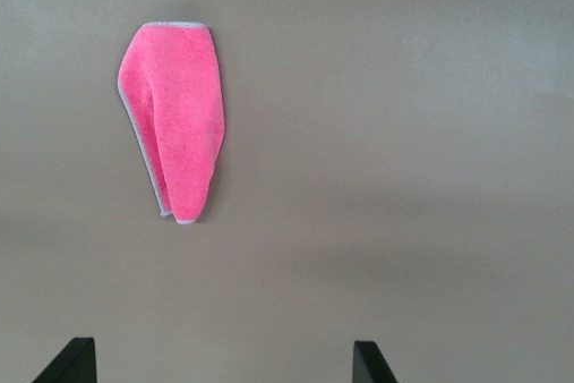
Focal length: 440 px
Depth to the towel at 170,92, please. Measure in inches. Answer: 20.7 in.
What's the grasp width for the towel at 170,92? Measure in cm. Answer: 11.3 cm.
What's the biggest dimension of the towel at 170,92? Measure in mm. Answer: 246 mm.
